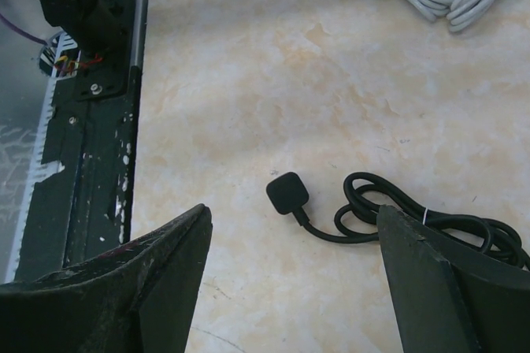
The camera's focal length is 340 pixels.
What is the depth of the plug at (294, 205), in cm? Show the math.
True span: about 5.2 cm
Opposite edges: (278, 177), (305, 223)
Span in the image = sqrt((305 - 278)^2 + (223 - 177)^2) = 53 px
Depth = focal length * true span / span in the image = 340 * 5.2 / 53 = 33.4 cm
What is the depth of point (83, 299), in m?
0.061
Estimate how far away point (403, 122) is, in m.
0.379
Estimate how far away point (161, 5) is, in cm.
51.5
